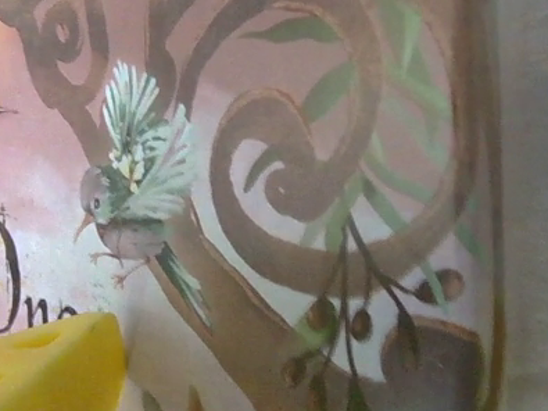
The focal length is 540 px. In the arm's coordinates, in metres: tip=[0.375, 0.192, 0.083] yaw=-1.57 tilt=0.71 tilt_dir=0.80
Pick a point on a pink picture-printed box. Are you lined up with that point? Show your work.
Pink picture-printed box: pixel (272, 78)
Where the gripper would land if lowered vertically: (343, 336)
Error right in the picture ≈ 0.002 m
Error up in the picture ≈ 0.043 m
Picture right, in the arm's axes = (cos(yaw), sin(yaw)) = (cos(-1.57), sin(-1.57)) = (0.001, -1.000)
Picture up, in the arm's axes = (-sin(yaw), cos(yaw)) = (1.000, 0.001)
Move = error right × picture right + error up × picture up = 0.002 × (0.001, -1.000) + 0.043 × (1.000, 0.001) = (0.043, -0.002) m
New position = tip + move = (0.375, 0.192) + (0.043, -0.002) = (0.418, 0.190) m
Length of the move = √(0.043² + (-0.002)²) = 0.043 m
Lined up (within 0.02 m)? 0.043 ≥ 0.02, so no
